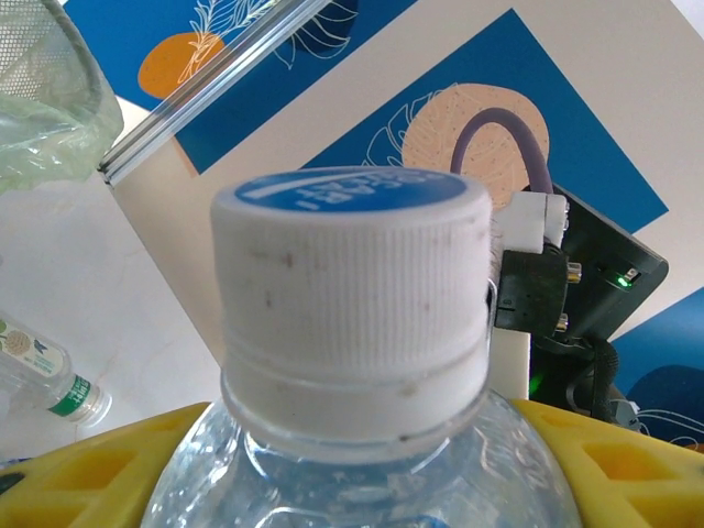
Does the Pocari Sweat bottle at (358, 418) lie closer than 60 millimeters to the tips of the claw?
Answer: Yes.
